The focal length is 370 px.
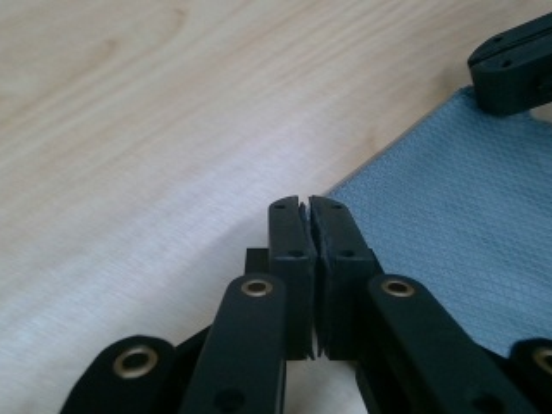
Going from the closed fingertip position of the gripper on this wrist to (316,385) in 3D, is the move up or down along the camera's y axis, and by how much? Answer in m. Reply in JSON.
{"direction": "down", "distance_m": 0.042}

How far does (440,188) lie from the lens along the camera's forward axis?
122 millimetres

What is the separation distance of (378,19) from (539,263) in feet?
0.412

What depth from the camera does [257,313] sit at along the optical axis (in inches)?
2.51

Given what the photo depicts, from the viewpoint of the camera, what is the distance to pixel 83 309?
3.99 inches

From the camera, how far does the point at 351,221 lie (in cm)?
8.8

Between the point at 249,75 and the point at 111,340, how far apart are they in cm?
10.7

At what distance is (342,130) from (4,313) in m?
0.122

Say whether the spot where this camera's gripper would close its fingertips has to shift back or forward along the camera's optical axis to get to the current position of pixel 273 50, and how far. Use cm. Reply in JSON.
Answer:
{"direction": "forward", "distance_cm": 4.3}

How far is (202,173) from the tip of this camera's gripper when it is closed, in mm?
39

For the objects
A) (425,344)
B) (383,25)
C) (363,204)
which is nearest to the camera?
(425,344)

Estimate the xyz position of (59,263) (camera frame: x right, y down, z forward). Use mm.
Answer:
(-63, 16, 106)

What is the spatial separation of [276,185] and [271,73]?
5.2cm

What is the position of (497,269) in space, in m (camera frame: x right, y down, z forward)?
(0.063, 0.018, 0.107)

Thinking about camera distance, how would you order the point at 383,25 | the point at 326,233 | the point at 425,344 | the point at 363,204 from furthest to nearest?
the point at 383,25, the point at 363,204, the point at 326,233, the point at 425,344

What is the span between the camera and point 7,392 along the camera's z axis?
90 millimetres

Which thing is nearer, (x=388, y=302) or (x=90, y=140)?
(x=388, y=302)

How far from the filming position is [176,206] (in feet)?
0.390

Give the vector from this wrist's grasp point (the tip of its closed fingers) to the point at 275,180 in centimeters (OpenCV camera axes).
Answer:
(-0.8, -1.6, 1.6)

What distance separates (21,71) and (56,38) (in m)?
0.020

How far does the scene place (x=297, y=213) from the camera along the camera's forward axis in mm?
94

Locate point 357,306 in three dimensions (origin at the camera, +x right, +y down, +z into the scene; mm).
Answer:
(16, 19, 74)

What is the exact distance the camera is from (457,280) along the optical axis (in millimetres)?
102

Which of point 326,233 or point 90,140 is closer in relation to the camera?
point 326,233

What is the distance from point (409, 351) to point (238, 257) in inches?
2.64

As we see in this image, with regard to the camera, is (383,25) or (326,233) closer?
(326,233)

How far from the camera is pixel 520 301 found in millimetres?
102
